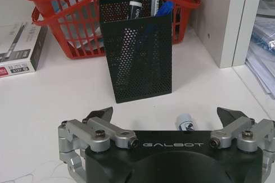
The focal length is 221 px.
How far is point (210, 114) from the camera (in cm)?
25.3
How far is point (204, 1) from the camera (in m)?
0.338
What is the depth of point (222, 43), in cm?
29.8
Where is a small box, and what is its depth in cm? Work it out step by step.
Pixel: (18, 50)
Edges: (1, 45), (39, 58)
Apparent size = sqrt((39 - 1)^2 + (58 - 45)^2) = 40 px
Physical size ≈ 6.8 cm
Distance from the camera = focal length * physical size / apparent size = 221 * 6.8 / 40 = 37.6 cm
